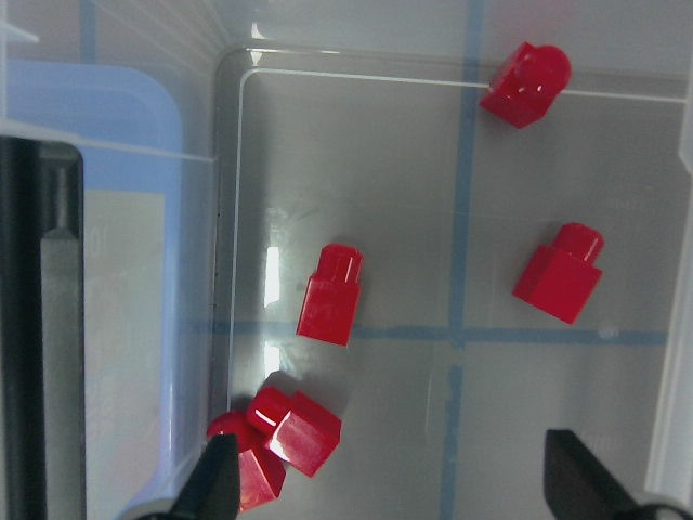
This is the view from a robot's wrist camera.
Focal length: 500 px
from the fingertips, is the small red block at pixel (332, 291) under 0.09 m away
No
